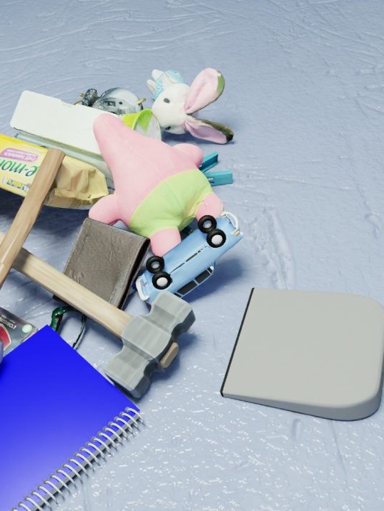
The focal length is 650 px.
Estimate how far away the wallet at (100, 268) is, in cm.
84.3
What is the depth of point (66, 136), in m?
0.987
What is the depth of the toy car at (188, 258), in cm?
81.2
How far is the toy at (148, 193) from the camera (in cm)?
89.8
